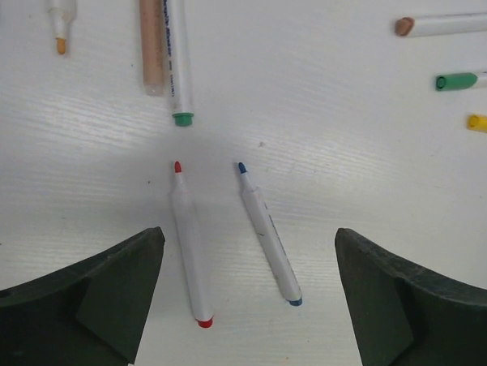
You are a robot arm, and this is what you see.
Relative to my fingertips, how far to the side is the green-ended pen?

right: 160 mm

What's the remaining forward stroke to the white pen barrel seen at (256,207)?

about 51 mm

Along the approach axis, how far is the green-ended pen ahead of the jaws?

about 145 mm

